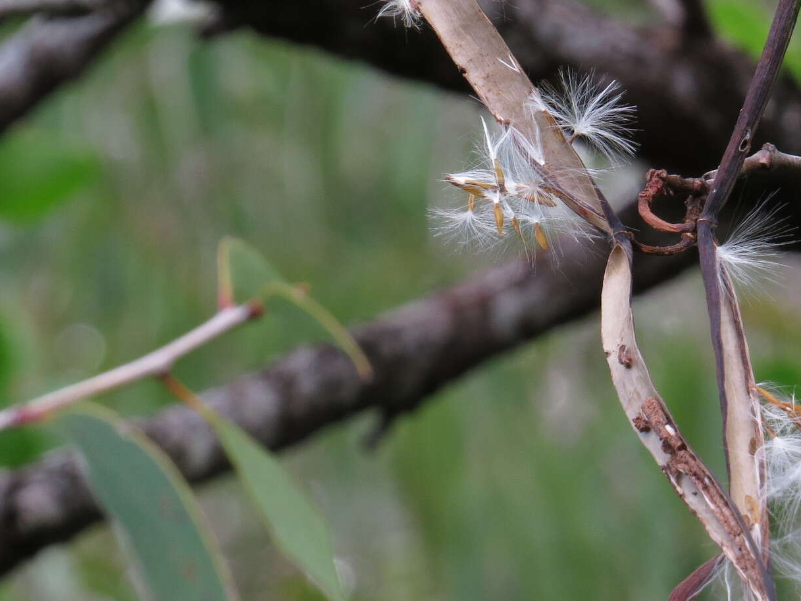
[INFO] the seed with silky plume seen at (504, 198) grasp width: 0.9 inches
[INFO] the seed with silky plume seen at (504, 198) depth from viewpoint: 9.2 inches
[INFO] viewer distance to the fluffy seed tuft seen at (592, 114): 10.4 inches
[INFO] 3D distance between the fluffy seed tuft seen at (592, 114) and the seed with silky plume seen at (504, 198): 1.4 inches
